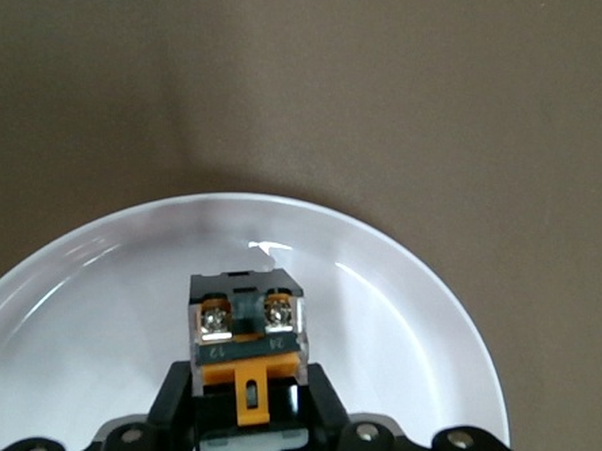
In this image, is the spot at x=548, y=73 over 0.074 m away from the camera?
Yep

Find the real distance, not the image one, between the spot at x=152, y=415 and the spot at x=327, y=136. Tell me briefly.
Between the spot at x=152, y=415 and the spot at x=327, y=136, the distance is 0.095 m.

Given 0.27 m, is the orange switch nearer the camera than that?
Yep

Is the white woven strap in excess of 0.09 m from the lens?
I don't see a white woven strap.

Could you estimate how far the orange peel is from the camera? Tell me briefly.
I can't see the orange peel here.

